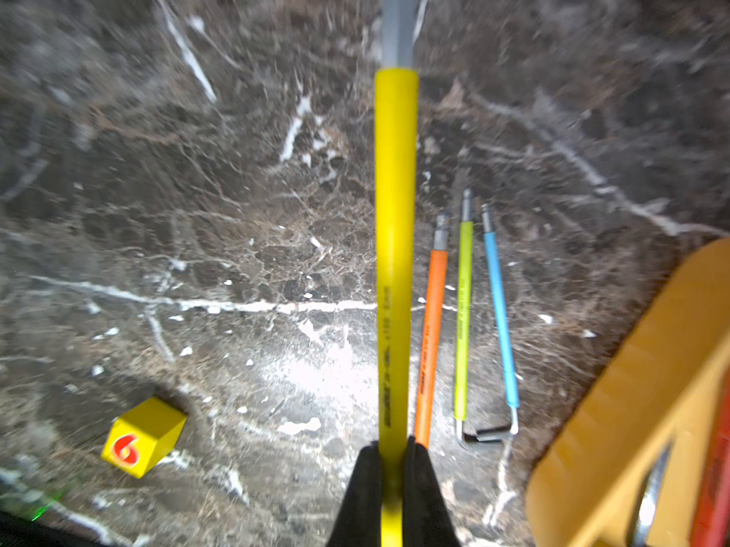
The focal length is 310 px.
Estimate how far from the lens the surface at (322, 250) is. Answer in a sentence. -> The distance between the lens and the surface at (322, 250) is 204 mm.
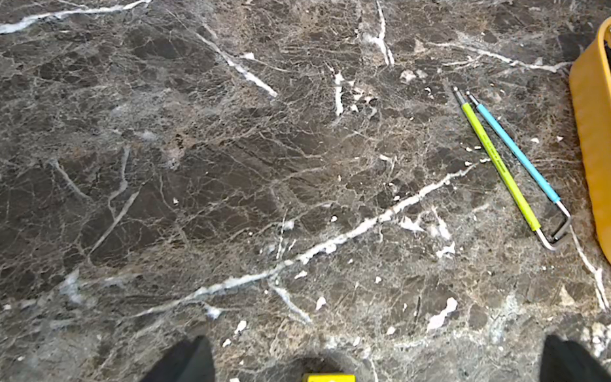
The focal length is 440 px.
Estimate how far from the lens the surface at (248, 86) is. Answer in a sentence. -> The distance between the lens and the surface at (248, 86) is 370 mm.
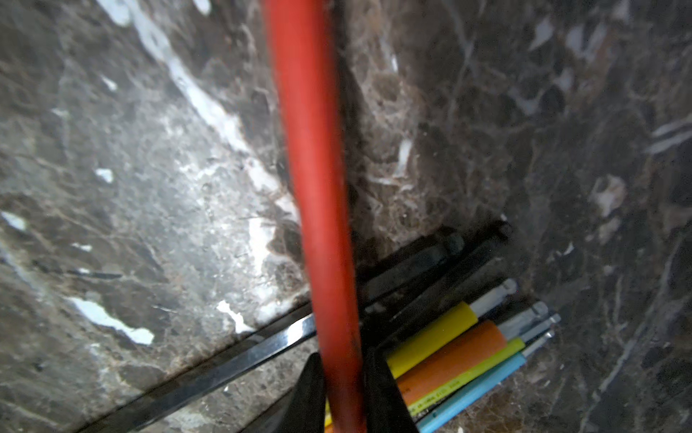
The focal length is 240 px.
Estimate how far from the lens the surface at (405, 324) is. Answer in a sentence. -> The distance between the lens and the surface at (405, 324) is 101 mm.
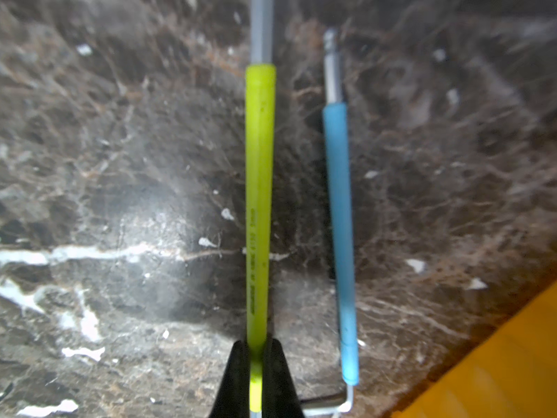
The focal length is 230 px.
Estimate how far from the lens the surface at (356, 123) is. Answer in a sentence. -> The distance between the lens and the surface at (356, 123) is 73 mm.
